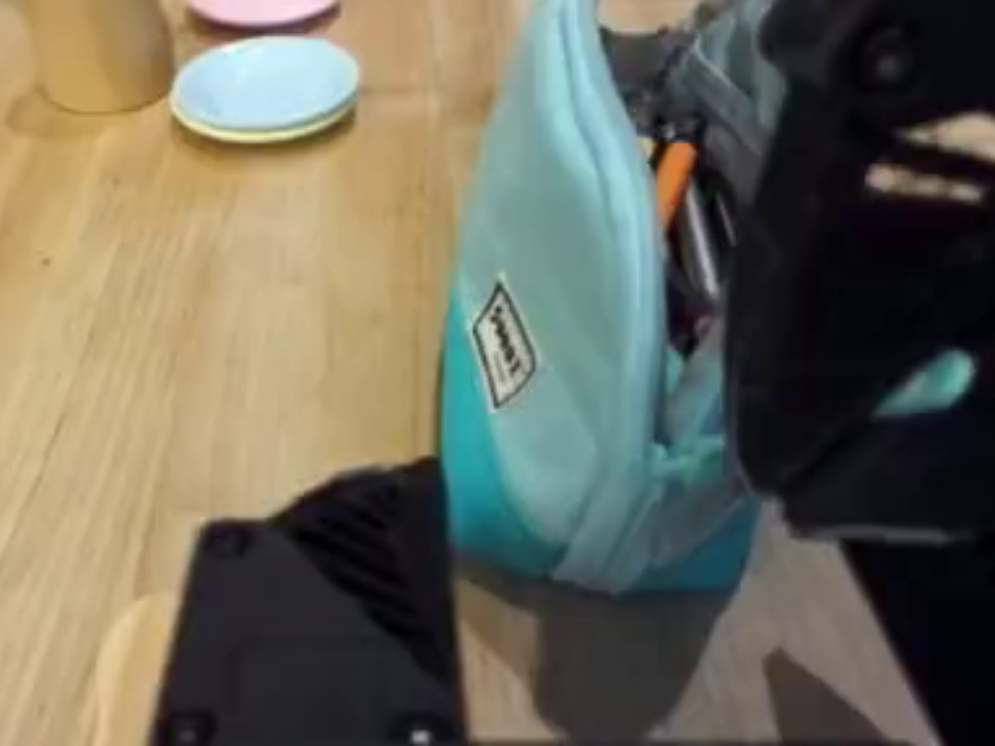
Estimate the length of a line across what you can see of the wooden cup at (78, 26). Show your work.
Actual size ≈ 5.3 cm
Opposite edges: (32, 38), (158, 7)
Size in pixels = √((158 − 32)² + (38 − 7)²) = 130 px
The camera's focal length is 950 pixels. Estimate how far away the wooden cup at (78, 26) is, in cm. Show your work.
Depth = focal length × actual size ÷ size in pixels = 950 × 5.3 ÷ 130 = 38.7 cm
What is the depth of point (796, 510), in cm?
16.6
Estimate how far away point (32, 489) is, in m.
0.264
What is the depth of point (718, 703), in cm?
21.6
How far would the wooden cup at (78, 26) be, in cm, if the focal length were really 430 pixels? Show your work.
Depth = focal length × actual size ÷ size in pixels = 430 × 5.3 ÷ 130 = 17.5 cm
